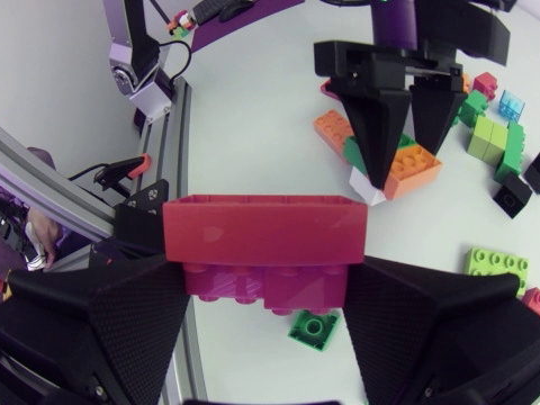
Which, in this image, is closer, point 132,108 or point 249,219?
point 249,219

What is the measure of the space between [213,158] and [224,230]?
277 mm

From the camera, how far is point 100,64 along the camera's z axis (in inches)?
55.30

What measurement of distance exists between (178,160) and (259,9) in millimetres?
575

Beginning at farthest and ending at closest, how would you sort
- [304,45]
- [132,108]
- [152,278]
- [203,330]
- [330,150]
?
[132,108], [304,45], [330,150], [203,330], [152,278]

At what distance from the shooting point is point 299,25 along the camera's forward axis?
45.1cm

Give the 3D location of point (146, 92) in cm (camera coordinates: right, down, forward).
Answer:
(-20.5, -18.0, 36.2)

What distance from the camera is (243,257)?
8.4 cm

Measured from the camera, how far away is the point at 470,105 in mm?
193

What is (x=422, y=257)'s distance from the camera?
0.617 feet

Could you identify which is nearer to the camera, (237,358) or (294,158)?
(237,358)

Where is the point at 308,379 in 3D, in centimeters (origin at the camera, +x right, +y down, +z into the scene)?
(3.3, 15.0, 17.7)

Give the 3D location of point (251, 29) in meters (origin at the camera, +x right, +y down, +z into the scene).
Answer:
(-0.045, -0.424, 0.528)

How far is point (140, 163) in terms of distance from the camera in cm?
32.6

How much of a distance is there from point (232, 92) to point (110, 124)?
61.35 inches

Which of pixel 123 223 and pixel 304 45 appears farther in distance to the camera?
pixel 304 45

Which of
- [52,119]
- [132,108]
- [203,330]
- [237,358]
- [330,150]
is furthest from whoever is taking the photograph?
[132,108]

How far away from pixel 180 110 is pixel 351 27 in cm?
35.2

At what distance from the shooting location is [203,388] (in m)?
0.20

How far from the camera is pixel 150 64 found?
348 millimetres

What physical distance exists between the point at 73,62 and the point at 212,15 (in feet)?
4.06

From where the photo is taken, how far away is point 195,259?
85 millimetres

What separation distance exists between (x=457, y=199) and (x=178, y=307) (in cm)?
23.9
